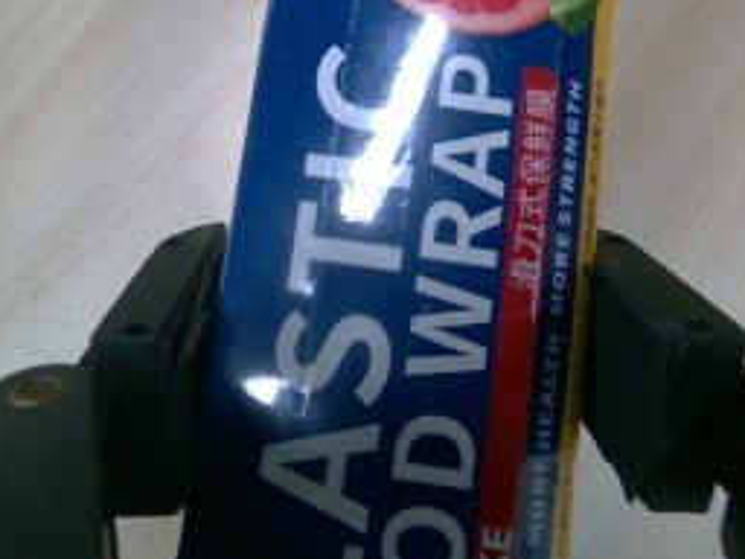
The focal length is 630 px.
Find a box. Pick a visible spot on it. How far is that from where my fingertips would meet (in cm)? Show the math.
Where the fingertips would meet: pixel (382, 272), depth ≈ 11.4 cm
Box: pixel (385, 446), depth ≈ 7.6 cm
Forward = object depth − fingertip depth = 7.6 − 11.4 = -3.8 cm
Right of the fingertips ≈ -0.3 cm
Down from the fingertips ≈ 1.9 cm
Distance = √(forward² + right² + down²) = √((-3.8)² + (-0.3)² + 1.9²) = 4.3 cm
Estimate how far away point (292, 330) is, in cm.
7.9
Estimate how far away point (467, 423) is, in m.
0.077
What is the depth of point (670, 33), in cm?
14.8
